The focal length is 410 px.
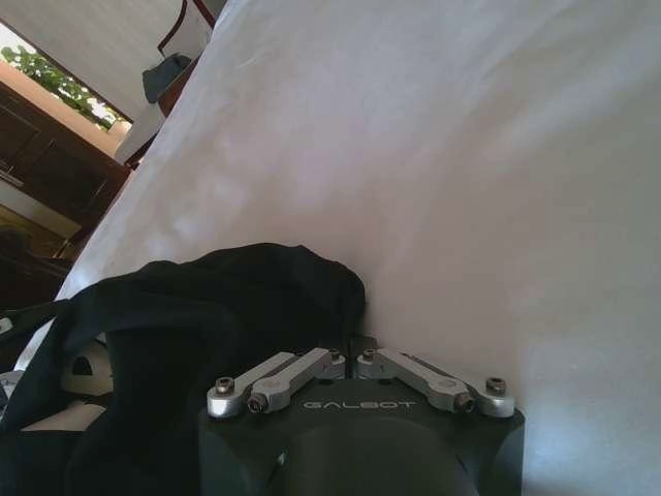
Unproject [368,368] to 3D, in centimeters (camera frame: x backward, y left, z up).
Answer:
(-15.0, -1.6, -4.3)

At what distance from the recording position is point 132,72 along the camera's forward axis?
11.896 ft

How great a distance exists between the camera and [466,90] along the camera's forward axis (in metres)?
0.227

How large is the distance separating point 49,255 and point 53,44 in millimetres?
2075

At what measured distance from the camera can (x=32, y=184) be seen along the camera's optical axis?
4.013 m

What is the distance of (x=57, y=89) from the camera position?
4.122 m

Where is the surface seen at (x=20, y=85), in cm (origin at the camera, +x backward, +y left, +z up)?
(-398.2, 304.6, 166.2)

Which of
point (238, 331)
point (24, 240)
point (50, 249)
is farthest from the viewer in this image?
point (50, 249)

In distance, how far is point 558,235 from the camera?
147 millimetres

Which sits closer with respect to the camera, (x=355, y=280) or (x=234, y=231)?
(x=355, y=280)

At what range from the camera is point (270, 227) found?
0.288 meters

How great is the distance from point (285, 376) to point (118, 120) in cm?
516.5

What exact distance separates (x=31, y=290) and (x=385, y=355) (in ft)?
11.523

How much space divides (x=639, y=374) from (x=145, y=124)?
3.708 metres

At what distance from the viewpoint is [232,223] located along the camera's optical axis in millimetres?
329

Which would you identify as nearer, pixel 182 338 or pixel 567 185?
pixel 567 185

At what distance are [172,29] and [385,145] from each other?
3650mm

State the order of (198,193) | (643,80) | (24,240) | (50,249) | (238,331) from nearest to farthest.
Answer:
1. (643,80)
2. (238,331)
3. (198,193)
4. (24,240)
5. (50,249)

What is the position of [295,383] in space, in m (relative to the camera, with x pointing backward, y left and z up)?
(-0.125, 0.009, -0.041)

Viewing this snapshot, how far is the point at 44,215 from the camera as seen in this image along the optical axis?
416.9cm

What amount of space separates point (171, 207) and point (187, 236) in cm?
8.1

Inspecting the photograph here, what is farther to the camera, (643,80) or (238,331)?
(238,331)

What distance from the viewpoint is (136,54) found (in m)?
3.478
